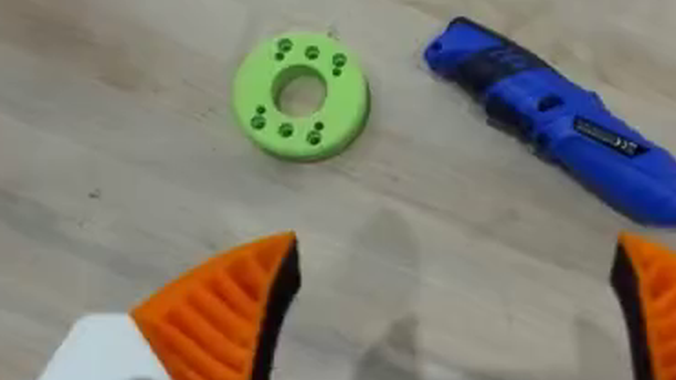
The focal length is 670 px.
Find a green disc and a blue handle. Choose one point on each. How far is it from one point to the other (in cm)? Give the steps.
Green disc: at (295, 55), depth ~ 46.0 cm
Blue handle: at (539, 105), depth ~ 44.0 cm
Difference across the image ~ 16.9 cm
Depth difference = 46.0 - 44.0 = 2.0 cm
Straight-line distance = sqrt(difference across the image**2 + depth difference**2) = sqrt(16.9**2 + 2.0**2) = 17.0 cm
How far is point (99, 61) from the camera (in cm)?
47.5
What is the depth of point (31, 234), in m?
0.45
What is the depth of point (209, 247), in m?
0.45
